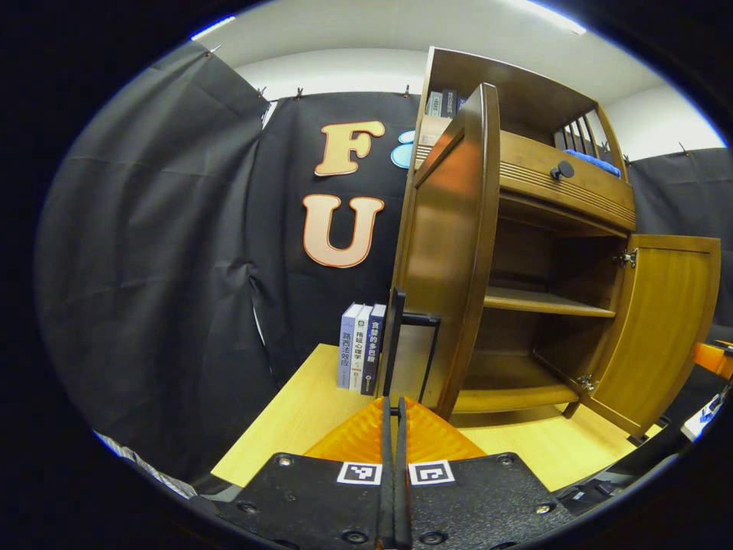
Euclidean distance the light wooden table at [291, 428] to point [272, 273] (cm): 71
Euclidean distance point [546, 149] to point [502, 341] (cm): 73
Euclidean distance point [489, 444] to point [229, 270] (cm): 106
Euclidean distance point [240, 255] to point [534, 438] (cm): 121
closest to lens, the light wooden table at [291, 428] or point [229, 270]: light wooden table at [291, 428]
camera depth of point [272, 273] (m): 0.98
